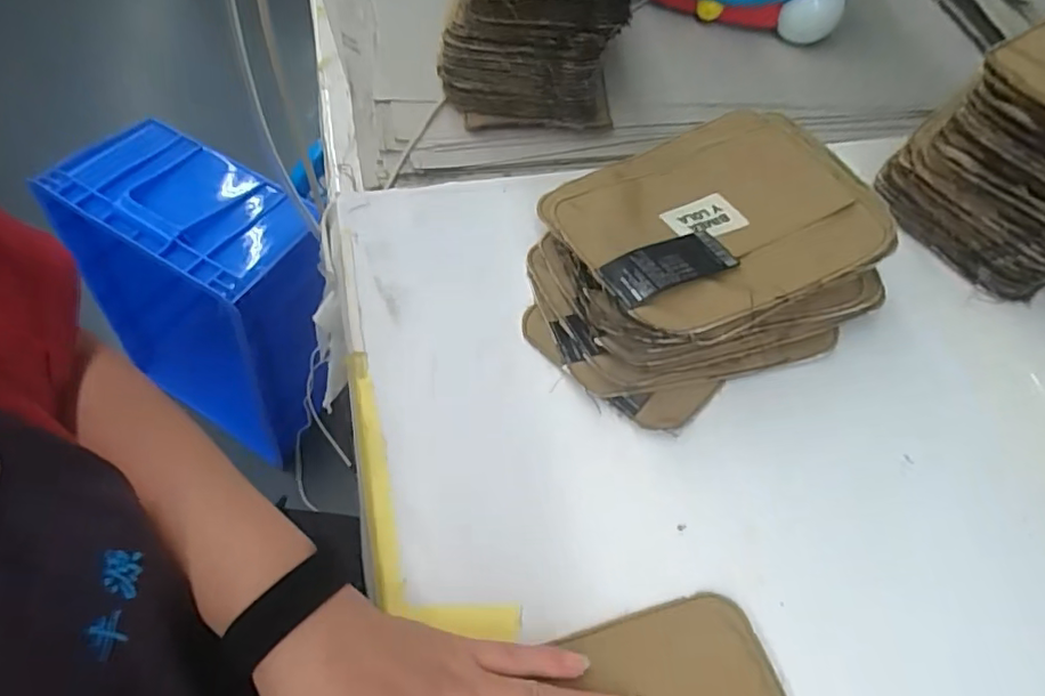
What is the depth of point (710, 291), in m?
0.40
